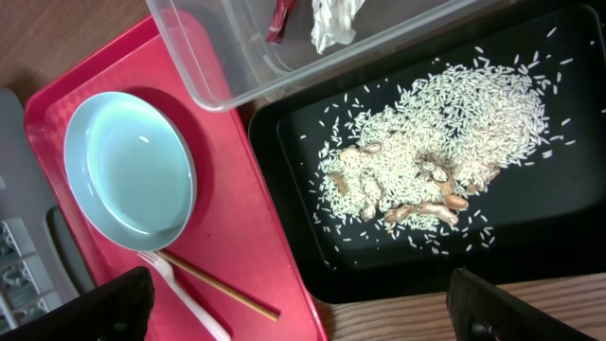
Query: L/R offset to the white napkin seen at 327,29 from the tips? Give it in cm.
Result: Probably 1.9 cm right.
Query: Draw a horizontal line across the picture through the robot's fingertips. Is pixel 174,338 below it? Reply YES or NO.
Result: YES.
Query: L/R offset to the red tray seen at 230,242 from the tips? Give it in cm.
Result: Probably 7.9 cm left.
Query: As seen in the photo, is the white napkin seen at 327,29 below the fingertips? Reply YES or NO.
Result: NO.
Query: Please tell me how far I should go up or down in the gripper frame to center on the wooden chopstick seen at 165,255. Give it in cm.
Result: Go 17.8 cm down.
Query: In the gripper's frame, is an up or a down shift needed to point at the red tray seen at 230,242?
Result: Go down.
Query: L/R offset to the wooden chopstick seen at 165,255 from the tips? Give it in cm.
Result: Probably 16.6 cm left.
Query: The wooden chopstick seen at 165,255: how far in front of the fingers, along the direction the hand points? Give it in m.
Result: 0.223 m more.
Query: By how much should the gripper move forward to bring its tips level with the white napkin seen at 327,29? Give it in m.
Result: Something like 0.184 m.
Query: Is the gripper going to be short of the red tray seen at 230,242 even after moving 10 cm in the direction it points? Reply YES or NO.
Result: YES
